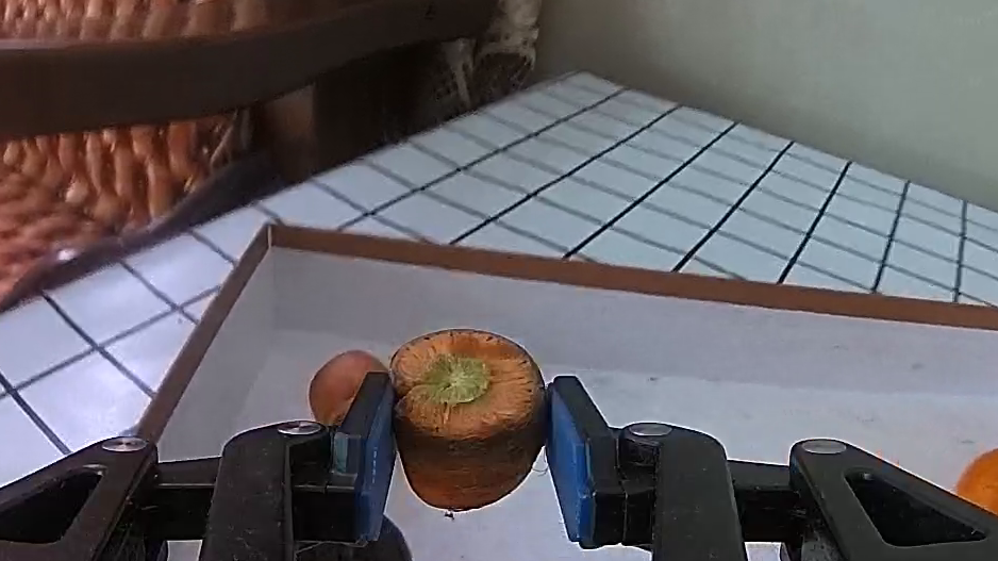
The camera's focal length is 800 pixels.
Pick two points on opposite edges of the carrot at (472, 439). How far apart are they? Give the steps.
True size ≈ 3.4 cm
Endpoints: (462, 329), (479, 508)
Size in pixels = √((479 - 462)² + (508 - 329)²) = 180 px
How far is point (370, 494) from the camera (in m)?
0.102
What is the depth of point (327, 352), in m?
0.285
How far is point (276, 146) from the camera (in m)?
0.574
